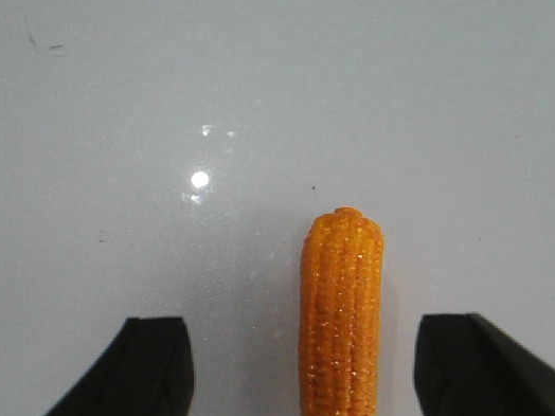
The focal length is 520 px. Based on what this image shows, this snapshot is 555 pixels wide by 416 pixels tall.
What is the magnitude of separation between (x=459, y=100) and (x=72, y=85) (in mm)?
284

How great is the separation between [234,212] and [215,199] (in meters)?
0.016

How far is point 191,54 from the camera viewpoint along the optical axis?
0.406 meters

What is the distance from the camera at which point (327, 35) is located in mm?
409

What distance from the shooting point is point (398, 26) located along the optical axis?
410mm

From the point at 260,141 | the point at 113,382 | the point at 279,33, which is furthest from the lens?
the point at 279,33

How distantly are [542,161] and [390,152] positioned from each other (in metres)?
0.101

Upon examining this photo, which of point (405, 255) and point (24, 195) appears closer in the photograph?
point (405, 255)

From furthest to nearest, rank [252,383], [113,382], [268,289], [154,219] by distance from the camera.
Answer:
1. [154,219]
2. [268,289]
3. [252,383]
4. [113,382]

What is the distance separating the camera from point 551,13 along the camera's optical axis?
16.15 inches

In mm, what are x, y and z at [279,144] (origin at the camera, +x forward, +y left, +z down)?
(364, -1, -44)

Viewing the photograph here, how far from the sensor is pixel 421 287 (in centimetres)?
31.2

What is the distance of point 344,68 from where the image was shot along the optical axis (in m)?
0.393

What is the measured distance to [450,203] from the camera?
33.7 centimetres

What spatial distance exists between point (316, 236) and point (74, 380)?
158mm

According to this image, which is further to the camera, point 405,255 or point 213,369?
point 405,255

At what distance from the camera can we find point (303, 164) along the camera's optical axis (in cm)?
35.6

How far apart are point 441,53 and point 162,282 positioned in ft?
0.867

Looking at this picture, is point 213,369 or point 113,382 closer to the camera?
point 113,382

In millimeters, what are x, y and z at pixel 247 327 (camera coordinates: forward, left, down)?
(306, 18, 70)

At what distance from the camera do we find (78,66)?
1.326 ft

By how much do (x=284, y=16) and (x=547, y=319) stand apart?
0.953ft

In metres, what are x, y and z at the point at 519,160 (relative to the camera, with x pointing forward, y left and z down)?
(0.350, -0.163, -0.032)
